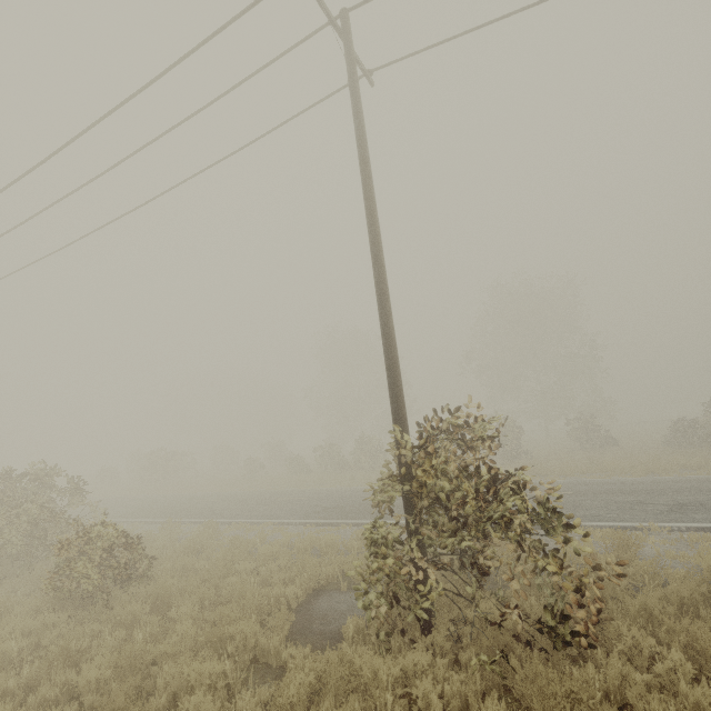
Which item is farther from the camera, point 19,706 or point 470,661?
point 19,706

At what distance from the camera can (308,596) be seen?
8047 mm

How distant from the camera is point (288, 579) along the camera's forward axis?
8586 millimetres

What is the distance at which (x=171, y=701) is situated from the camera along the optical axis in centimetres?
490

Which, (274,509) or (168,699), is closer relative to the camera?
(168,699)

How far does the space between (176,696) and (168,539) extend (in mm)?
8906

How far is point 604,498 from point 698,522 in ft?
9.72

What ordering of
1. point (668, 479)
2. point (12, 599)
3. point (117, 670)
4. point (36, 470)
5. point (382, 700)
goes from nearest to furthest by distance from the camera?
point (382, 700)
point (117, 670)
point (12, 599)
point (36, 470)
point (668, 479)

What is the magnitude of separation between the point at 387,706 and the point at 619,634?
3762 millimetres

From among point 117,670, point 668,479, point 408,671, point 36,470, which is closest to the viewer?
point 408,671

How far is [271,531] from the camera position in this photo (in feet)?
42.4

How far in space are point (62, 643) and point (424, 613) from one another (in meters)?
5.87

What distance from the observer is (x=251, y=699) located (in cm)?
464

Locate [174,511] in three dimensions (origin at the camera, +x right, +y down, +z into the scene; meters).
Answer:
(-9.24, 7.99, 18.20)

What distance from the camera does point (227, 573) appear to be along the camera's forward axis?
8727 millimetres

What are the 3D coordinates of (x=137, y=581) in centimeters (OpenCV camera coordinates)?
(-525, 544, 855)

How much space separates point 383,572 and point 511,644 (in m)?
2.00

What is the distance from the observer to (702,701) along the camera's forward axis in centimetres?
382

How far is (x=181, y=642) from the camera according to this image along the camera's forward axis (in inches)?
241

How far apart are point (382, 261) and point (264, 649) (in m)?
6.95

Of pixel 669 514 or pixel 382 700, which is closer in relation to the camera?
pixel 382 700

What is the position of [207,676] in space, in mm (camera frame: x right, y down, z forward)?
(-2017, 4360, 4836)
